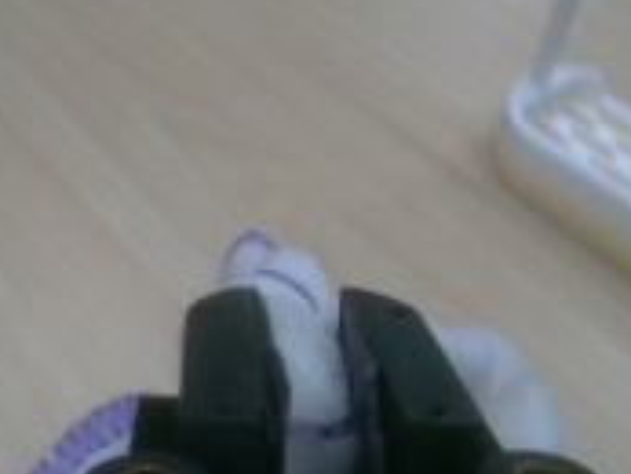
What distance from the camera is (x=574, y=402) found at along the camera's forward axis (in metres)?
0.263

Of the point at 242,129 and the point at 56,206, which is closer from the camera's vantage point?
the point at 56,206

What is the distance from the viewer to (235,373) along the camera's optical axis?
0.276ft

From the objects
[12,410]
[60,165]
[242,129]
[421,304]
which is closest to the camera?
[12,410]

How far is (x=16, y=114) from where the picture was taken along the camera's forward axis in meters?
0.330

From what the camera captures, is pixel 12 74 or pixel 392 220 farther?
pixel 12 74

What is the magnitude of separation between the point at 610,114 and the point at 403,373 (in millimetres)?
300

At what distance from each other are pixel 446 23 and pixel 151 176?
0.187 metres

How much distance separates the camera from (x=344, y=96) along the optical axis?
1.198 ft

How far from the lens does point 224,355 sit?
0.288 feet

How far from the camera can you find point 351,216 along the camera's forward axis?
12.27 inches

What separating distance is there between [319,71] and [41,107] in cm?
12.8

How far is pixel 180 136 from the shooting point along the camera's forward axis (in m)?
0.333

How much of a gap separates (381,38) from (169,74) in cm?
10.9

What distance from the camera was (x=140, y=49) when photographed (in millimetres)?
373

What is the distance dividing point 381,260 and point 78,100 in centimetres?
15.1

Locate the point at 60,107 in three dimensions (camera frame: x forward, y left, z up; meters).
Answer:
(0.336, 0.110, 0.056)

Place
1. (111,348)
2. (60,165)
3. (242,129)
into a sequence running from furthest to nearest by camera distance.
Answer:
(242,129), (60,165), (111,348)

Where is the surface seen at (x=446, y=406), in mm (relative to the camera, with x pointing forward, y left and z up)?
(79, -13, -17)

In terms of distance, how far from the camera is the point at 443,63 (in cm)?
39.2

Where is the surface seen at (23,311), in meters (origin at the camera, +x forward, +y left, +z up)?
(0.260, 0.099, -0.025)

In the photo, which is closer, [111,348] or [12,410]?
[12,410]

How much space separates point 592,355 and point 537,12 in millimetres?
222
